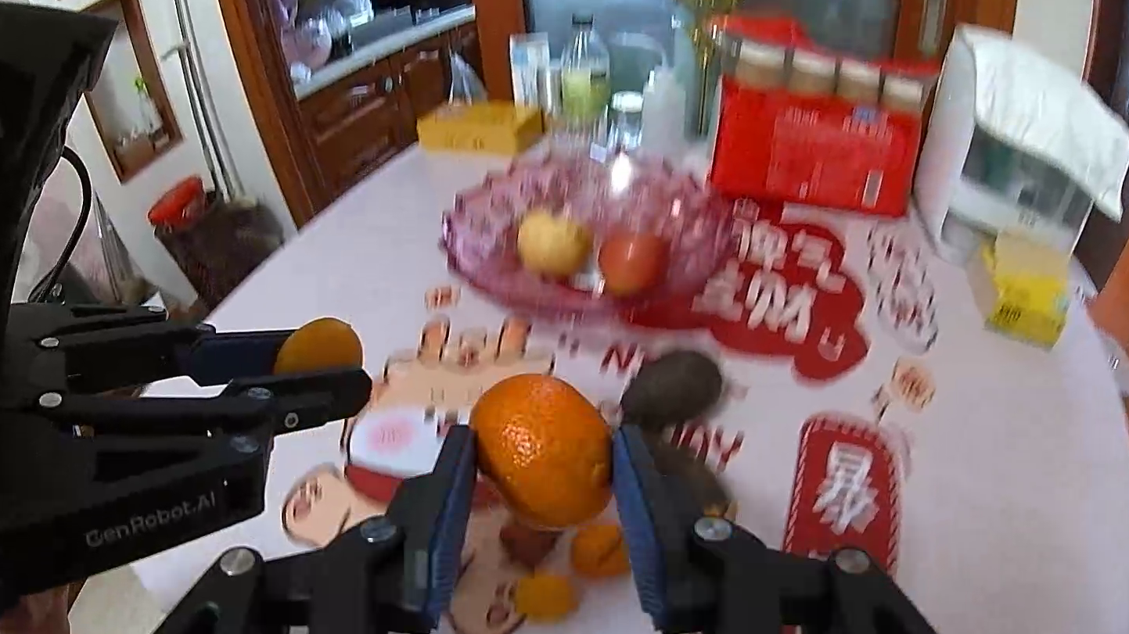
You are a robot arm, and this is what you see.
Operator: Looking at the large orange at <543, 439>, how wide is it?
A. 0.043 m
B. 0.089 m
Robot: A.
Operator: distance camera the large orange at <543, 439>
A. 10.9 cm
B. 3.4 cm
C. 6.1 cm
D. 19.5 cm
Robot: A.
